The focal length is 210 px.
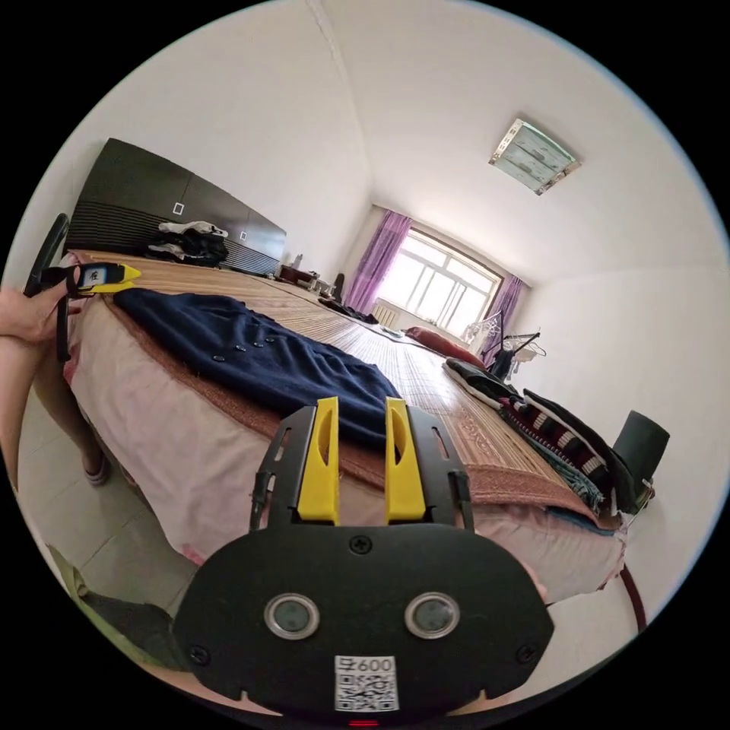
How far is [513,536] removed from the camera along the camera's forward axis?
0.18 metres

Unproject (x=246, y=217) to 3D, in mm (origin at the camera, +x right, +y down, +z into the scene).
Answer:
(-1143, -1519, 1547)

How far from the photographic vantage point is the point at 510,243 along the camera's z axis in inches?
124.28

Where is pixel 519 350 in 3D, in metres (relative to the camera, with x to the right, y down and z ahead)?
(2.472, -0.368, 2.861)

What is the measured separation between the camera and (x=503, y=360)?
2.83 metres

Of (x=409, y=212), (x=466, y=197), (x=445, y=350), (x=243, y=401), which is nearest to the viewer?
(x=243, y=401)

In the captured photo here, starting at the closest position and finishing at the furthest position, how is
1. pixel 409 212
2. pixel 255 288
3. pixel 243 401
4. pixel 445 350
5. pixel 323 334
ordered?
pixel 243 401
pixel 323 334
pixel 255 288
pixel 445 350
pixel 409 212

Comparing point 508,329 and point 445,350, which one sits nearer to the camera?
point 445,350

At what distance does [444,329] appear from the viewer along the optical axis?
15.540ft

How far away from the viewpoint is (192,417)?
182 millimetres

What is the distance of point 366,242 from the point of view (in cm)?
435.0

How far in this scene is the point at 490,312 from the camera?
4.44 meters

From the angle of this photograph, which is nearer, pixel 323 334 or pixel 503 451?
pixel 503 451

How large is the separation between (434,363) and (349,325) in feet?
1.67

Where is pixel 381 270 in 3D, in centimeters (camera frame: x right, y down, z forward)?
(37.5, -231.3, 443.4)

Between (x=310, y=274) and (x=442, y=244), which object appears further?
(x=442, y=244)

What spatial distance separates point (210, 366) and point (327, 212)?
3.67 m

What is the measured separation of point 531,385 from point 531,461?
3.93m

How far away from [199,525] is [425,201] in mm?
4926

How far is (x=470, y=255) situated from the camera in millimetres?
4234

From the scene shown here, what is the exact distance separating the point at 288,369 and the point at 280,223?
8.753 ft

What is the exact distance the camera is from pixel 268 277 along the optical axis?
2294 millimetres

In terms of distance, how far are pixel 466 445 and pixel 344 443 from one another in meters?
0.21
